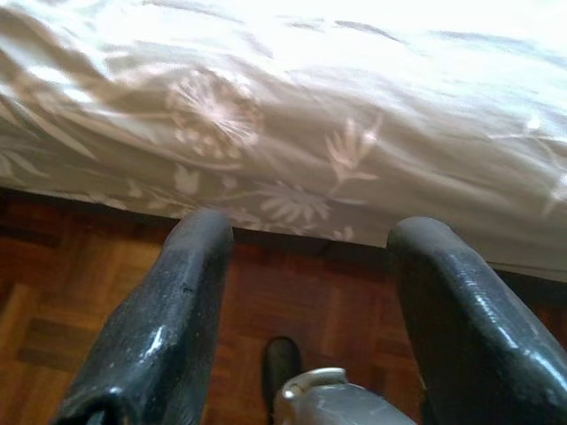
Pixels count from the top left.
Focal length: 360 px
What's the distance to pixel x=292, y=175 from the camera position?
0.34 metres.
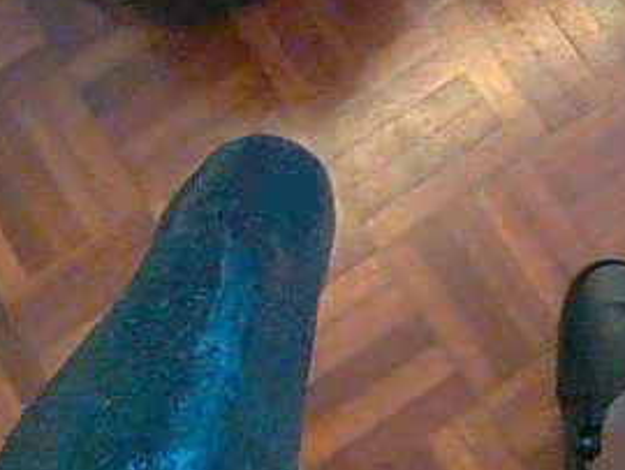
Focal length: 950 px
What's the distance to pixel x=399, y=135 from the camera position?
0.68 metres.
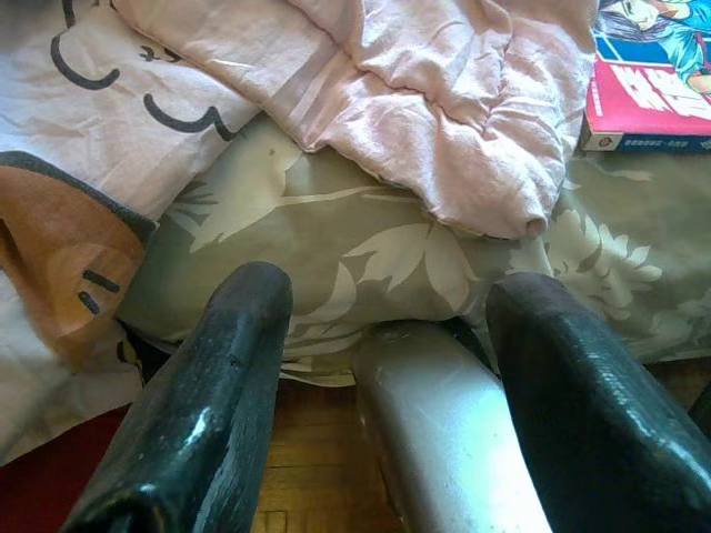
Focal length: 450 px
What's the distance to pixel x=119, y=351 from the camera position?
0.26 metres.
